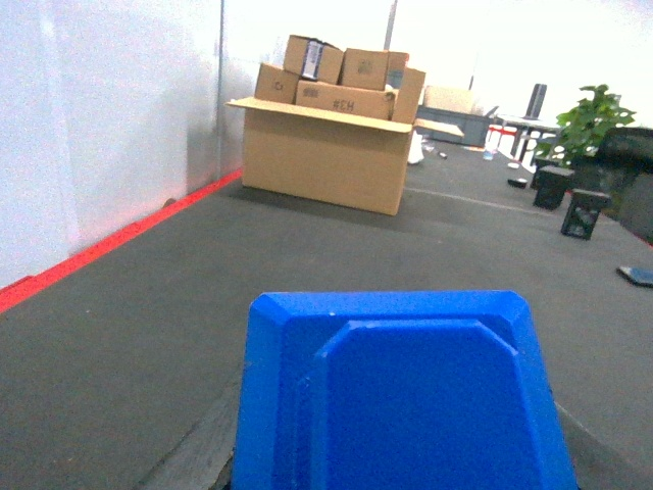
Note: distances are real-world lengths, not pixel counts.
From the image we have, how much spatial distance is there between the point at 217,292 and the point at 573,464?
25.22 inches

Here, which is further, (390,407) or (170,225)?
(170,225)

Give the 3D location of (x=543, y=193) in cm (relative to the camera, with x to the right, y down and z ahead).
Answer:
(75.5, -22.5, 150.6)

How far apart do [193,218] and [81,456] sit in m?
0.626

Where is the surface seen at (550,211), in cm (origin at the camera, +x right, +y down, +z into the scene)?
(76.4, -15.5, 147.3)

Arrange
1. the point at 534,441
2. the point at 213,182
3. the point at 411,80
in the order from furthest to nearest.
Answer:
the point at 213,182, the point at 411,80, the point at 534,441

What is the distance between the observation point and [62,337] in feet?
1.692

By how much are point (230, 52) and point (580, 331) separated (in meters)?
1.103

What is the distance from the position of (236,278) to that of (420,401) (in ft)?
2.220

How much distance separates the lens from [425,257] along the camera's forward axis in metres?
0.916

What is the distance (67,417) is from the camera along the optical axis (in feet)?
1.347

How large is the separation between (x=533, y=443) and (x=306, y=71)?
1155 millimetres

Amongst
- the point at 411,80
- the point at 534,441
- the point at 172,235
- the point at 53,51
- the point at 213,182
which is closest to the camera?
the point at 534,441

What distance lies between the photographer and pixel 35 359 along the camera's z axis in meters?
0.476

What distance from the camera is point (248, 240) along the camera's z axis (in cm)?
87.1

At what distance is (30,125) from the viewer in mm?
593

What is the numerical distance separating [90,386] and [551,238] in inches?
46.05

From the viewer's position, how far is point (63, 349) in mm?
497

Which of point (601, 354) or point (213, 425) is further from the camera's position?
point (601, 354)

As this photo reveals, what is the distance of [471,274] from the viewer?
2.871 ft

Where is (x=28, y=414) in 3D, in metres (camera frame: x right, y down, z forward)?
(-0.306, 0.159, 0.407)

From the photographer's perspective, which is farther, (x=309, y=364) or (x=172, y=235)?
(x=172, y=235)

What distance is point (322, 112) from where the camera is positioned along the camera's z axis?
3.420ft
